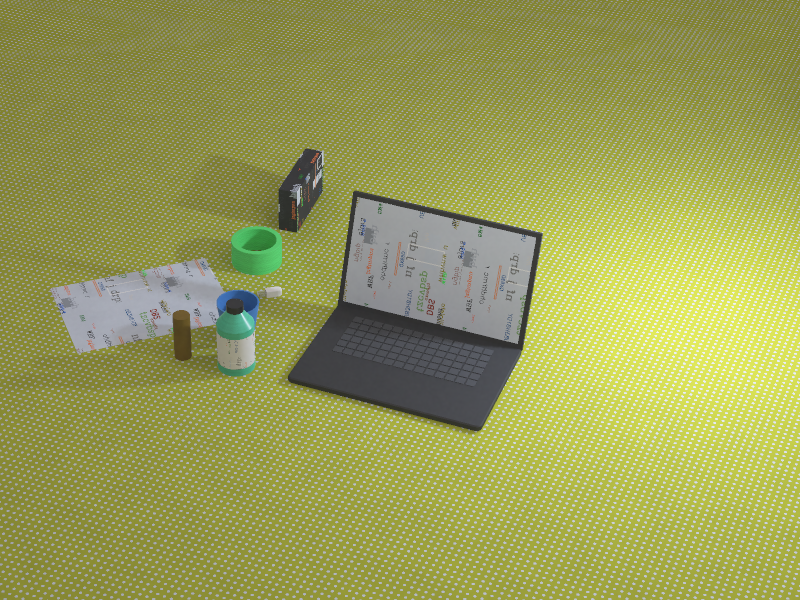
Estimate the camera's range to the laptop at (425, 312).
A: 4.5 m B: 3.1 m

B

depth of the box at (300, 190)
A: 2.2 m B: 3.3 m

B

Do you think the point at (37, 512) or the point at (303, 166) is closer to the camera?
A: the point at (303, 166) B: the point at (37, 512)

B

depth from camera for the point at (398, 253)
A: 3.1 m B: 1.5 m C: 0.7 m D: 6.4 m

A

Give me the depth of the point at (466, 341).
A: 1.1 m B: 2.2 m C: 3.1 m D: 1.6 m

C

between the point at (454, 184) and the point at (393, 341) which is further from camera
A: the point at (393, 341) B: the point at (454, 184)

B

